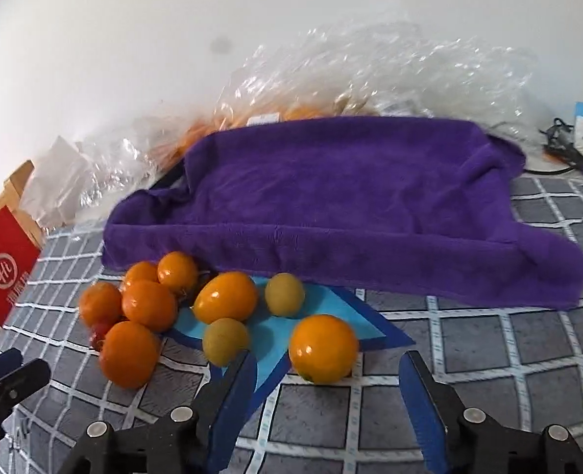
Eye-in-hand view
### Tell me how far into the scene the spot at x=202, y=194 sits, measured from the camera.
It's roughly 0.312 m from the lens.

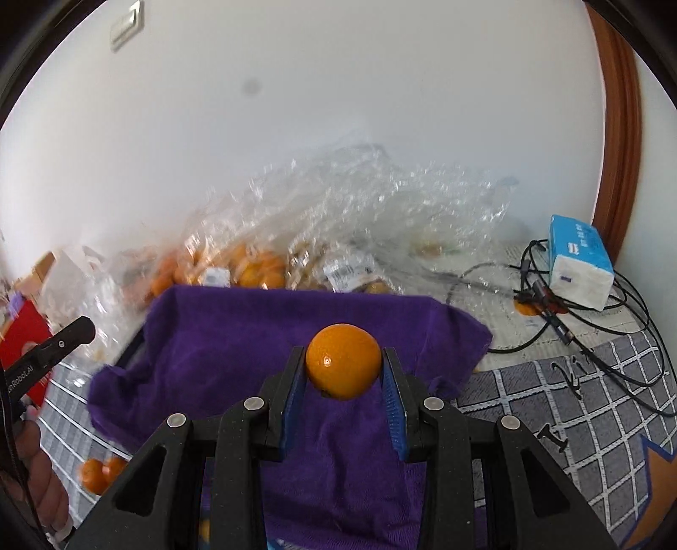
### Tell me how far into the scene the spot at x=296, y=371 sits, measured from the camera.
It's roughly 0.095 m from the lens.

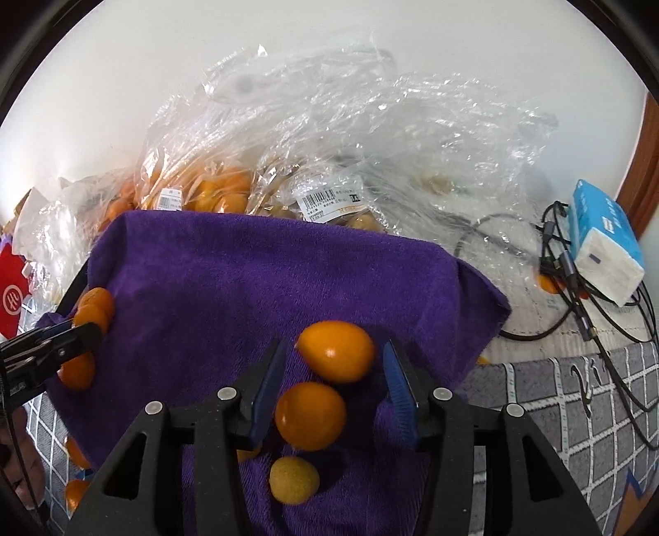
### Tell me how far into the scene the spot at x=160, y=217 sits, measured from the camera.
It's roughly 0.194 m from the lens.

